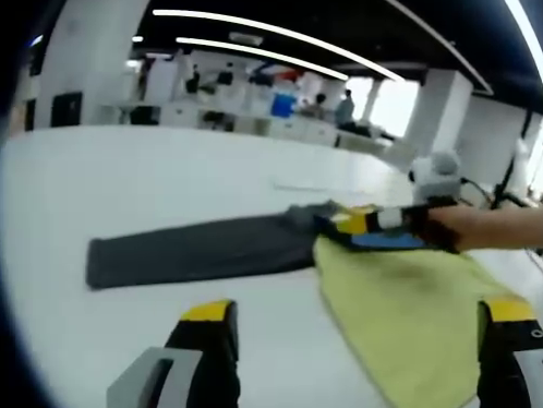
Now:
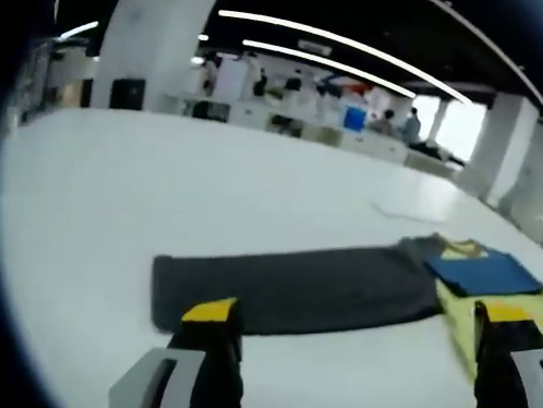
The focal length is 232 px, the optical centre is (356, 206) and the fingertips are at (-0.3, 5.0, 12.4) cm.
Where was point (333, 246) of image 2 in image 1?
[232, 216]
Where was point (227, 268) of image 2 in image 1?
[147, 241]
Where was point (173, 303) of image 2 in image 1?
[107, 270]
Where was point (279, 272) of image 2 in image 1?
[185, 240]
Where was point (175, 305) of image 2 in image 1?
[108, 271]
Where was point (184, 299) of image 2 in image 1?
[115, 266]
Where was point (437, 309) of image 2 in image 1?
[308, 262]
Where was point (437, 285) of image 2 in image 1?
[317, 242]
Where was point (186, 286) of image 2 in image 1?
[116, 257]
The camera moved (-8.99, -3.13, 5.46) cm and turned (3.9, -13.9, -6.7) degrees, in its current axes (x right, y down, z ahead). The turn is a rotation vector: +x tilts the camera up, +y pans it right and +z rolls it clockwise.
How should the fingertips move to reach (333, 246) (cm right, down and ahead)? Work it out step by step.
Match in image 1: (232, 216)
Lens distortion: too large to triangulate
Estimated depth ≈ 31.4 cm
Right of the camera = (x - centre x) * depth / focal length = (333 - 356) * 31.4 / 232 = -3.1 cm
Down from the camera = (y - centre y) * depth / focal length = (246 - 206) * 31.4 / 232 = 5.4 cm
Offset = (right, down, depth) - fingertips = (-3.1, 5.4, 31.4) - (-0.3, 5.0, 12.4) = (-2.8, 0.4, 19.0) cm
Between the fingers? no
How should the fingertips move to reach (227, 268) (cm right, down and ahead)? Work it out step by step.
Match in image 1: (147, 241)
Lens distortion: too large to triangulate
Estimated depth ≈ 20.3 cm
Right of the camera ≈ -13.1 cm
Down from the camera ≈ 6.4 cm
Offset = (right, down, depth) - fingertips = (-13.1, 6.4, 20.3) - (-0.3, 5.0, 12.4) = (-12.8, 1.4, 7.9) cm
Between the fingers? no
